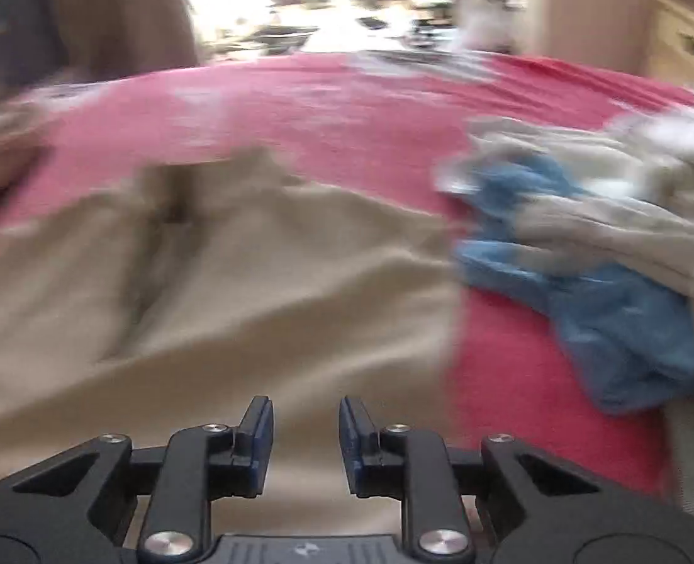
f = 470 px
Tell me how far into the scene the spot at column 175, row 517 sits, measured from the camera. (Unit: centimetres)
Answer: 6.0 centimetres.
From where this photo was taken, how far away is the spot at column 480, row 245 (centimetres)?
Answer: 34.0 centimetres.
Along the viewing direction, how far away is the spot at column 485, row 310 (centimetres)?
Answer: 31.0 centimetres.
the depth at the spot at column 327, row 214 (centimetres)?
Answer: 36.1 centimetres.
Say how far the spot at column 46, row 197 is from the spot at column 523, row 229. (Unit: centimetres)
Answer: 49.3 centimetres.
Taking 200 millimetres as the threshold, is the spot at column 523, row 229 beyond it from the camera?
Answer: Yep.
